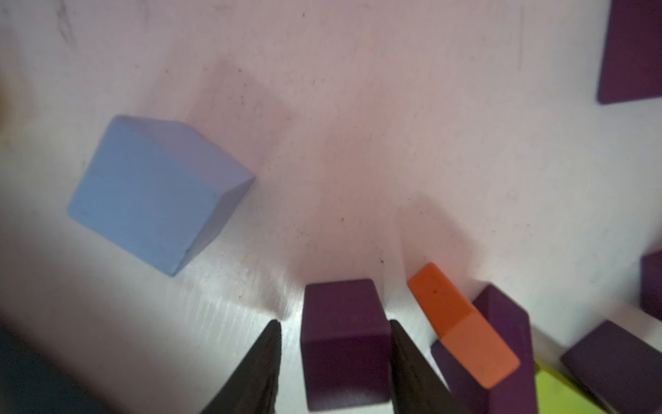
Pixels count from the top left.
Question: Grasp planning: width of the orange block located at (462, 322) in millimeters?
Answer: 15 mm

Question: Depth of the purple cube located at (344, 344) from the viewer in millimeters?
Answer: 75 mm

